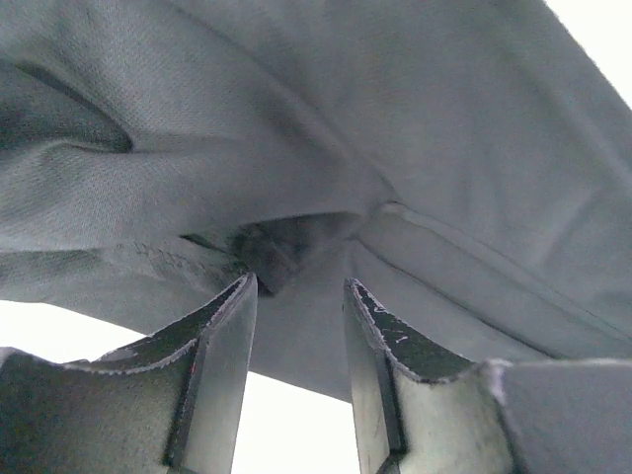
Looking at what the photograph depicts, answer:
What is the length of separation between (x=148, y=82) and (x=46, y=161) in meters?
0.04

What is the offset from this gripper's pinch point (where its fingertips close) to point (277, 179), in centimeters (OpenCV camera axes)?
(-1.0, -4.3, 1.6)

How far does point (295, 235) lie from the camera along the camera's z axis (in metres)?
0.19

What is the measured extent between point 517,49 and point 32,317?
252 mm

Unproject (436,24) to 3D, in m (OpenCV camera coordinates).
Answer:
(0.049, -0.087, 0.154)

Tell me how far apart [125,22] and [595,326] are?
1.088 feet

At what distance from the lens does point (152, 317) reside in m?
0.18

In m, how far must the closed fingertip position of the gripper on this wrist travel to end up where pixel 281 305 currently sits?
0.06

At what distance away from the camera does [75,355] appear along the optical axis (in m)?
0.20

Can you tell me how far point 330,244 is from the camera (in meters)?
0.19

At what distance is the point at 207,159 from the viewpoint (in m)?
0.15

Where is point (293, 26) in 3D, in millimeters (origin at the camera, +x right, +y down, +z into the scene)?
(-8, -80, 144)

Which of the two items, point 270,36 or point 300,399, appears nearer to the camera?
point 270,36

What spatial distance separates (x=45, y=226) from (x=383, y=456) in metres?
0.13

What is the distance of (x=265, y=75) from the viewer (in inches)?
5.87

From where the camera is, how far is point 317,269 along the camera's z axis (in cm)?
20.0

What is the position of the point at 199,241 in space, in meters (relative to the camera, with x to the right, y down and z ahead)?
(-0.052, 0.001, 0.177)

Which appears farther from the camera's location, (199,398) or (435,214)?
(435,214)

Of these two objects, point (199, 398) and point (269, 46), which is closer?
point (199, 398)

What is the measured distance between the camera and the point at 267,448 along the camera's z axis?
267 millimetres

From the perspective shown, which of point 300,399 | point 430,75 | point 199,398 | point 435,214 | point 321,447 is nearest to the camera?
point 199,398

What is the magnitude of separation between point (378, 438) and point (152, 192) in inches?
4.57

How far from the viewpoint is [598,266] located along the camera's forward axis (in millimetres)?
241

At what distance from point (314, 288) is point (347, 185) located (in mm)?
59

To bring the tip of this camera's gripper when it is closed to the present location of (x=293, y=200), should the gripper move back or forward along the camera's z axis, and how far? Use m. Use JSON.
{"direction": "forward", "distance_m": 0.023}

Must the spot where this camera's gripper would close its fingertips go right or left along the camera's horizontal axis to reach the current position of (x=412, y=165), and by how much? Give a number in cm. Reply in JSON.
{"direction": "right", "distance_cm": 5.2}

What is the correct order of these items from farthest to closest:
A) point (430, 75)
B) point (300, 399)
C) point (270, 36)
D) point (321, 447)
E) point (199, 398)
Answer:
point (321, 447) → point (300, 399) → point (430, 75) → point (270, 36) → point (199, 398)
